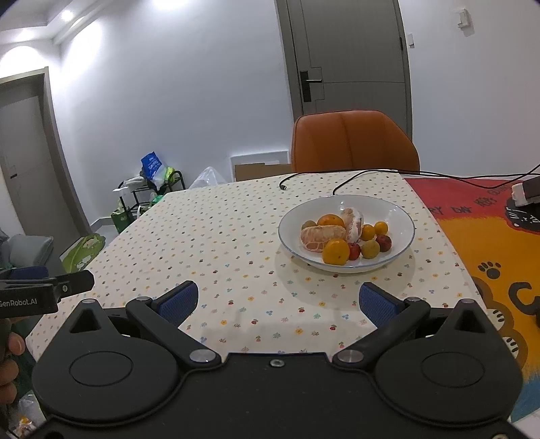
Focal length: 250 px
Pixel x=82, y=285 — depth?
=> Approx. 0.16 metres.
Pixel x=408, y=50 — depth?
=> Approx. 1.28 metres.
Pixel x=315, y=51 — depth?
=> Approx. 1.45 metres.
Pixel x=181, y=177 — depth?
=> Approx. 2.01 metres.
